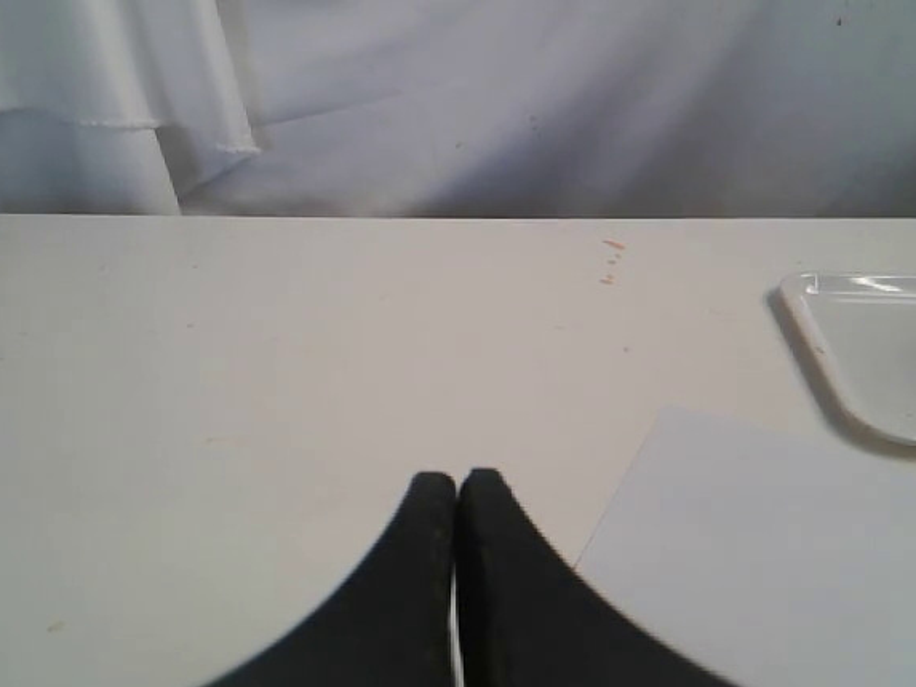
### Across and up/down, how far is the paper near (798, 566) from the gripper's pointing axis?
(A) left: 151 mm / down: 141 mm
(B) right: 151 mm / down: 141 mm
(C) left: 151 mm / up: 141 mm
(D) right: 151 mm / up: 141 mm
(B)

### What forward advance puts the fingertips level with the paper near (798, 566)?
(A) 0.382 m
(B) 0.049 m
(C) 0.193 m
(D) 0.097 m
(C)

